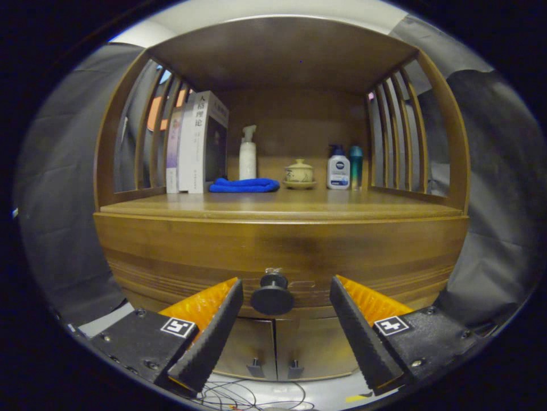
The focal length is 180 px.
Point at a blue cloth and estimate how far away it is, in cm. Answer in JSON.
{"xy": [245, 185], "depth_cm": 36.7}
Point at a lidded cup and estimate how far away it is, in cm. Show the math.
Position in the image: (299, 172)
Edges: (285, 174), (313, 174)
Apparent size = 313 - 285 = 28 px
Physical size ≈ 6.9 cm
Distance = focal length × physical size / apparent size = 180 × 6.9 / 28 = 44.4 cm
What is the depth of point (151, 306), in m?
0.18
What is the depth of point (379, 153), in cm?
44.4
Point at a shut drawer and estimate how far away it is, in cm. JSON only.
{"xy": [282, 251], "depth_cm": 16.5}
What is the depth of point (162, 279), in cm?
16.9
